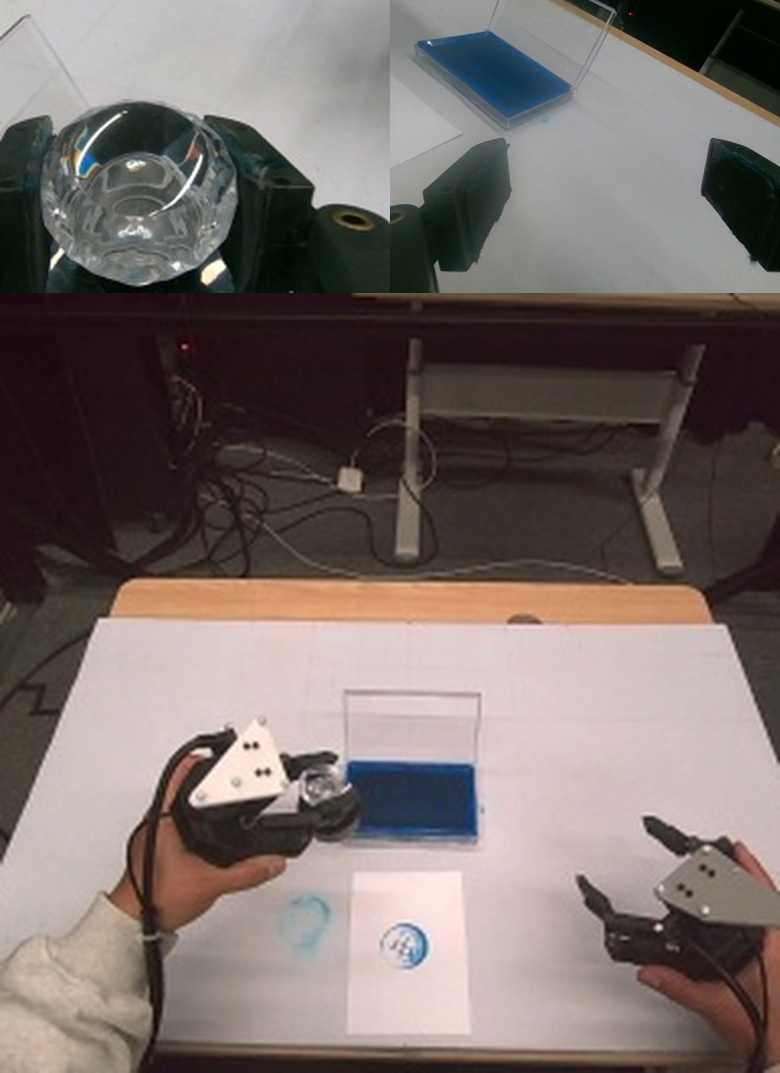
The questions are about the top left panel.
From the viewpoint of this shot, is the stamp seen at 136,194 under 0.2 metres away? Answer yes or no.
Yes.

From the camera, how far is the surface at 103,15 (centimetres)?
42.4 centimetres.

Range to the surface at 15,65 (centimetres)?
24.8 centimetres.

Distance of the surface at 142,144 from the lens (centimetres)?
10.1 centimetres.

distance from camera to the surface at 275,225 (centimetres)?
8.8 centimetres.

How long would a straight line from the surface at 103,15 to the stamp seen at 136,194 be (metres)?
0.366 metres.

